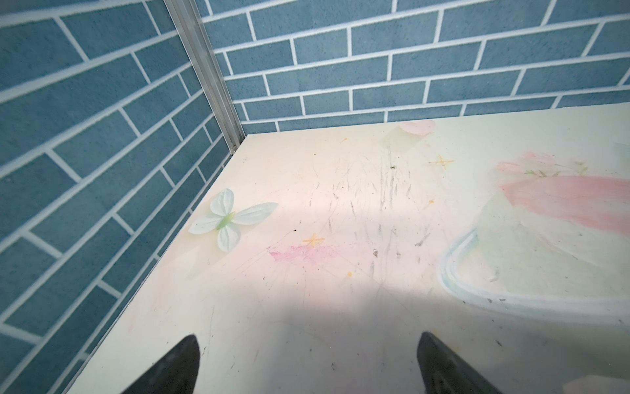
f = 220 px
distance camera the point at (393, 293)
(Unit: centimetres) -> About 18.8 centimetres
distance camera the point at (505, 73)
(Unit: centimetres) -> About 32.4 centimetres
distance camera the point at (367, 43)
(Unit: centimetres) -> About 33.5 centimetres
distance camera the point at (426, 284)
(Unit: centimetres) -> About 18.7 centimetres
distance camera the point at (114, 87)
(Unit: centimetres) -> About 26.6 centimetres
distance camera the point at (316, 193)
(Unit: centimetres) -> About 29.3 centimetres
